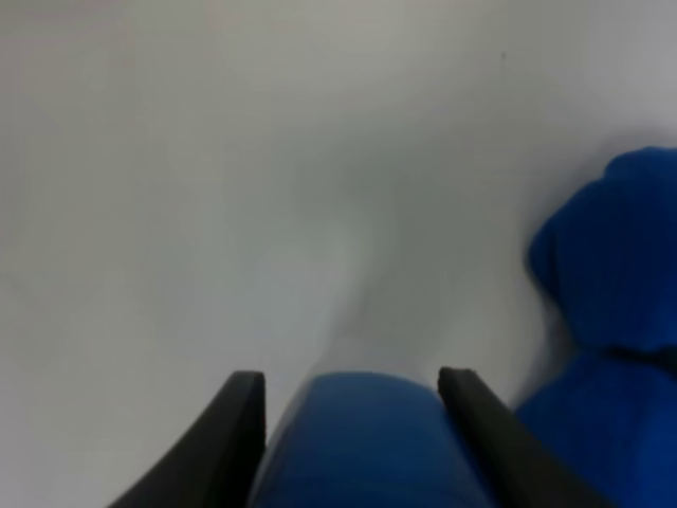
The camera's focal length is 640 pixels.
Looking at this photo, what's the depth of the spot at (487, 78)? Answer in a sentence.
Seen from the camera, the spot at (487, 78) lies at a depth of 11.5 inches.
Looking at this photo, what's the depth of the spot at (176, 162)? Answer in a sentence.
Seen from the camera, the spot at (176, 162) lies at a depth of 11.3 inches.
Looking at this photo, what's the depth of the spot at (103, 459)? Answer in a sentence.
Seen from the camera, the spot at (103, 459) lies at a depth of 10.2 inches.
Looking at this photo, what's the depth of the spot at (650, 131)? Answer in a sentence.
Seen from the camera, the spot at (650, 131) lies at a depth of 11.3 inches.
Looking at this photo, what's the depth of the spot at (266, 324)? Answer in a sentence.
Seen from the camera, the spot at (266, 324) lies at a depth of 10.6 inches.
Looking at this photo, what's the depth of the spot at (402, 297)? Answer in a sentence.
Seen from the camera, the spot at (402, 297) lies at a depth of 10.7 inches.
